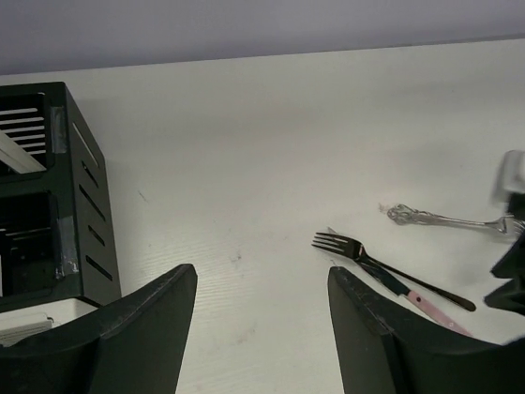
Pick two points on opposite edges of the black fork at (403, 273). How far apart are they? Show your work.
True size ~ 20.6 cm
Edge pixels: (316, 235), (474, 304)
Size in pixels = sqrt((474 - 316)**2 + (304 - 235)**2) = 172 px
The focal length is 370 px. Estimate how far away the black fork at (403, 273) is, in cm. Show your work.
Distance = focal length * true size / size in pixels = 370 * 20.6 / 172 = 44.3 cm
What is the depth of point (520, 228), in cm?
47.1
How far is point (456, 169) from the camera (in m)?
0.500
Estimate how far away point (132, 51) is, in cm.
46.9
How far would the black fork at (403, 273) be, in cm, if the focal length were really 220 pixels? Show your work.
Distance = focal length * true size / size in pixels = 220 * 20.6 / 172 = 26.3 cm
